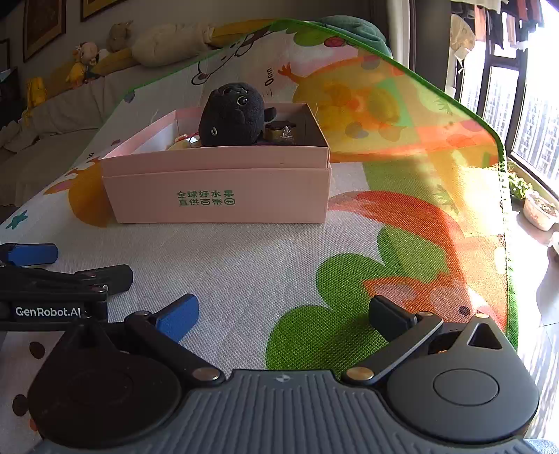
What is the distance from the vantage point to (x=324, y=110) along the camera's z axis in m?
0.395

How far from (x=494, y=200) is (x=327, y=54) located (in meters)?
0.384

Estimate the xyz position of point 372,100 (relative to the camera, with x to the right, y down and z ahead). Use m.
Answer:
(0.147, -0.222, 0.367)

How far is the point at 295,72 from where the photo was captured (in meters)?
0.430

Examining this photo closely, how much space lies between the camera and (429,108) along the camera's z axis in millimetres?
326

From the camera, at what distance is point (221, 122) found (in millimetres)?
243

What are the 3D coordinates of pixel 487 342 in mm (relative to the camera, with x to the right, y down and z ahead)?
(74, 38, 67)

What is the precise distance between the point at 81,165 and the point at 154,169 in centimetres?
30.4

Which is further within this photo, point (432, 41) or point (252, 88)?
point (432, 41)

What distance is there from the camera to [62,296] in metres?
0.097

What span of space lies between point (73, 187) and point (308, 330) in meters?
0.369

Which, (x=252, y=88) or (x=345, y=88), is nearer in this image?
(x=252, y=88)

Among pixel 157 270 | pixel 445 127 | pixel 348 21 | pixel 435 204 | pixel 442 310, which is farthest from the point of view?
pixel 348 21

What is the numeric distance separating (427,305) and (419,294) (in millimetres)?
11

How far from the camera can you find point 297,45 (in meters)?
0.437

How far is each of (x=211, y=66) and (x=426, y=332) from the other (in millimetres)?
756

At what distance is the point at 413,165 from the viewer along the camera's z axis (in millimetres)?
296

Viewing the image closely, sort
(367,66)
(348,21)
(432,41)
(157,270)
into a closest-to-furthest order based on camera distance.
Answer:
(157,270), (367,66), (348,21), (432,41)

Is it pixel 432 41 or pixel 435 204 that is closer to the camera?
pixel 435 204

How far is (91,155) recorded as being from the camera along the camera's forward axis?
62.2 centimetres

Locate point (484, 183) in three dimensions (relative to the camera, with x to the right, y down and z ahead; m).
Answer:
(0.245, -0.065, 0.244)

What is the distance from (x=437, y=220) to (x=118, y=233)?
304mm

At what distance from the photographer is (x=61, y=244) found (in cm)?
19.5
